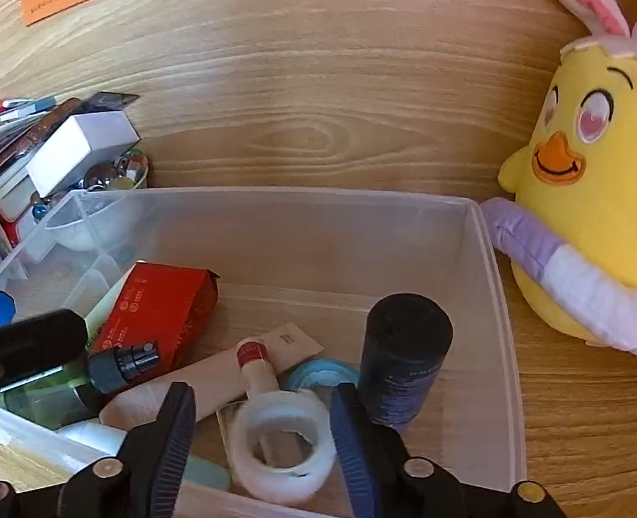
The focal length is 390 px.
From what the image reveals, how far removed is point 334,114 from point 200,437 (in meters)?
0.24

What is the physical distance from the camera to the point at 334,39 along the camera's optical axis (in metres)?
0.24

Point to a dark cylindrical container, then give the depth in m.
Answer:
(402, 366), 0.103 m

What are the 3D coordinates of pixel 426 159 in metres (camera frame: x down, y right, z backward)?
(-0.079, 0.087, -0.294)

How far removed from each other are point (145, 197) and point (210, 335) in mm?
94

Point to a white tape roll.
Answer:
[283,445]

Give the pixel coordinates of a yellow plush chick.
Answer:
[632,177]

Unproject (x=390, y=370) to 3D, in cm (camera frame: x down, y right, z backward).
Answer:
(3.1, 2.1, -10.6)

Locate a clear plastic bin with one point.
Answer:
(509,385)

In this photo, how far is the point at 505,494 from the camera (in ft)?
0.23

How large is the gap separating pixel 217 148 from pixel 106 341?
185mm

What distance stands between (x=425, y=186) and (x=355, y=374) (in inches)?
7.38

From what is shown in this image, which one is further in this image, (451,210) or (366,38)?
(366,38)

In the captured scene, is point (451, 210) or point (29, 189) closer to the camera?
point (451, 210)

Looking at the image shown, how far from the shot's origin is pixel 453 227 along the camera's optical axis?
0.651ft

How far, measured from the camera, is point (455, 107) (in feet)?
0.86

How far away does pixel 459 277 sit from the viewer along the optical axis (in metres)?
0.20

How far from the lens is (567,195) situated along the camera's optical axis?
0.534 feet

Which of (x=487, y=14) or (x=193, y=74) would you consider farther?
(x=193, y=74)

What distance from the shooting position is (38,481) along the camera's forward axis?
14.5 centimetres

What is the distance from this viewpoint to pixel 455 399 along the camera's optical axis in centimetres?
18.0
